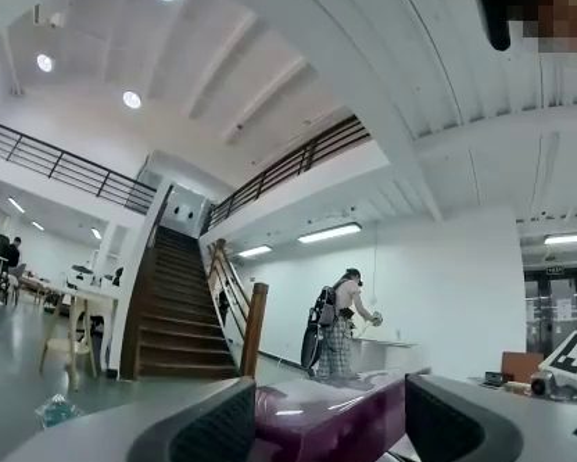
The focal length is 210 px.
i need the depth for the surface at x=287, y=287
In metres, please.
4.236 metres
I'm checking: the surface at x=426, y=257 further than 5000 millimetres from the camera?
No
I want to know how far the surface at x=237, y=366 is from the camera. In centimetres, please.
235.2 centimetres
